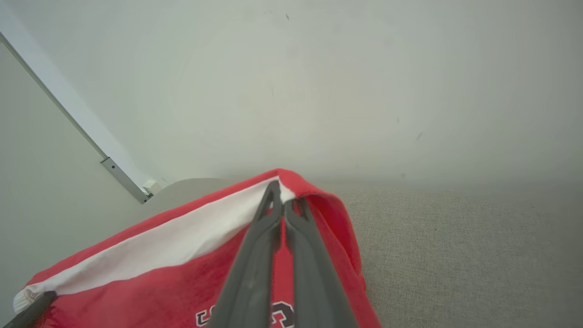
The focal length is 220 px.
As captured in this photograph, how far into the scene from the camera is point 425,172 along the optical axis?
400 mm

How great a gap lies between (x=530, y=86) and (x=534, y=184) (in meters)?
0.168

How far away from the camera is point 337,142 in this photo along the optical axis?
43.8 cm

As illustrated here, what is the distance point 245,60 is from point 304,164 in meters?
0.245

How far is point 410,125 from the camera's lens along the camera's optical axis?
1.177 feet

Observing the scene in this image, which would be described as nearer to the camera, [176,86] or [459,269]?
[459,269]

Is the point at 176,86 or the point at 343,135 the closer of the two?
the point at 343,135

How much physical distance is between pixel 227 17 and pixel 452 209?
0.423 m

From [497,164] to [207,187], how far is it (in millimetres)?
471

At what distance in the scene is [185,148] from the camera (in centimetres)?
66.5

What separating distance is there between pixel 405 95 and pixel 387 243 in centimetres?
22.5

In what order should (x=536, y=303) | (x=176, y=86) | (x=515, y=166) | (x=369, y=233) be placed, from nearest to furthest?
(x=536, y=303)
(x=369, y=233)
(x=515, y=166)
(x=176, y=86)

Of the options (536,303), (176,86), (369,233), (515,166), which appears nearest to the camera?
(536,303)

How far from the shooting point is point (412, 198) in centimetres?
26.4

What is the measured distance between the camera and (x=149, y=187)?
2.976 feet

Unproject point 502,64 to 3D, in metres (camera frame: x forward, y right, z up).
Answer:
(0.263, 0.258, 0.121)

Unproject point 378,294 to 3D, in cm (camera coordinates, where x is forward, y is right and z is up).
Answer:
(18.6, 7.3, -11.0)

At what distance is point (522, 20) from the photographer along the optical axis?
23.1cm

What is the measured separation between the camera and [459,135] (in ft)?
1.109

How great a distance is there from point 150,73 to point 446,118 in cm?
61.7

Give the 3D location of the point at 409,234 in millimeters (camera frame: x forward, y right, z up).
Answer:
(225, 119, -72)

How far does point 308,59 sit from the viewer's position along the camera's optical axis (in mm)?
358
